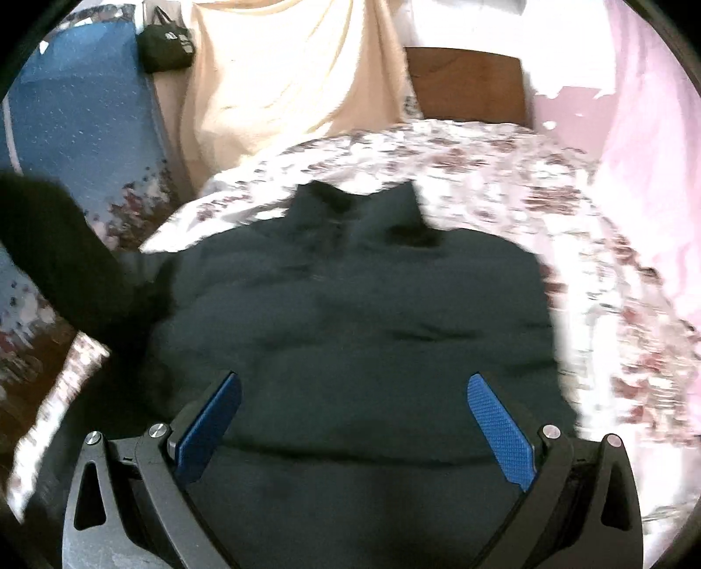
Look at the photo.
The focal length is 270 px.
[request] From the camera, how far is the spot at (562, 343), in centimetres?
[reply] 23 cm or so.
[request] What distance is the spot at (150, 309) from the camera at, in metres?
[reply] 0.28 m or so.
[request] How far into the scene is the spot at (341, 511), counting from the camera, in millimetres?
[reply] I'd estimate 139 mm.
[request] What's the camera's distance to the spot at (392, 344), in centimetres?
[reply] I'd say 24 cm.
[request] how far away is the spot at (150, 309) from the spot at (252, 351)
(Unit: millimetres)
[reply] That's roughly 176 mm.
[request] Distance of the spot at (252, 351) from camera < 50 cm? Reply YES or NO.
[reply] YES
